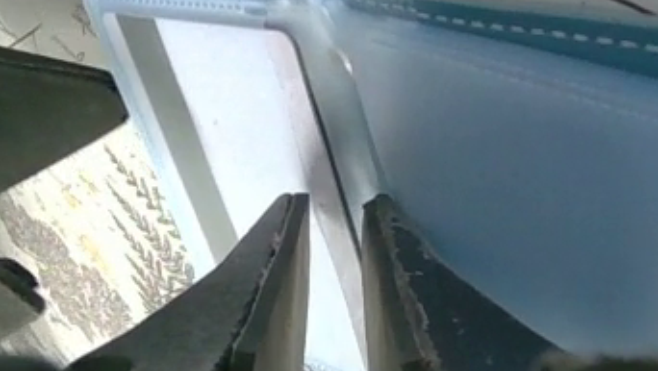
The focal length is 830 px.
Please tell me the depth of the spot at (449,218) as seen from the camera. Answer in a sentence.
Looking through the camera, the spot at (449,218) is about 5.4 inches away.
i need the depth for the spot at (224,300)
Answer in a sentence.
The distance from the camera to the spot at (224,300) comes out to 3.7 inches.
Distance of the spot at (272,314) from the lens? Answer in a sentence.
The camera is separated from the spot at (272,314) by 3.6 inches.
Estimate the camera's range to the spot at (299,70). Answer in a sentence.
The range from the camera to the spot at (299,70) is 5.4 inches.
Report the depth difference of the spot at (156,102) with respect to the spot at (506,172). Answer in a sentence.
Compared with the spot at (506,172), the spot at (156,102) is farther from the lens by 2.3 inches.
Tell me the distance from the viewpoint to the spot at (343,202). Answer in a sentence.
The camera is separated from the spot at (343,202) by 6.0 inches.
Straight-line distance, the spot at (224,300) to the spot at (156,102)? Answer in a sentence.
A string stretched from the spot at (224,300) to the spot at (156,102) would measure 3.7 inches.
